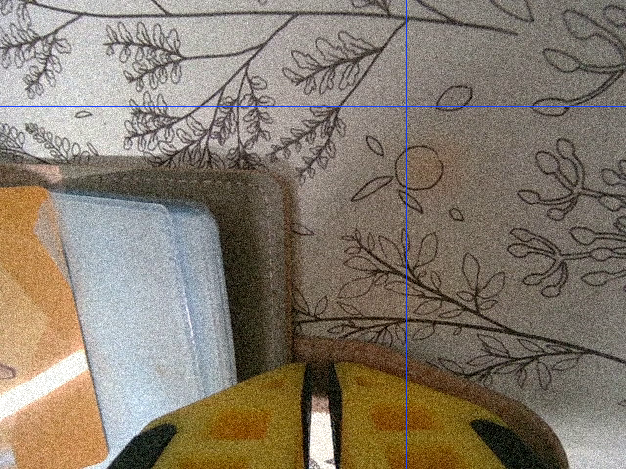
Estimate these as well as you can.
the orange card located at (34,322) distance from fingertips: 0.08 metres
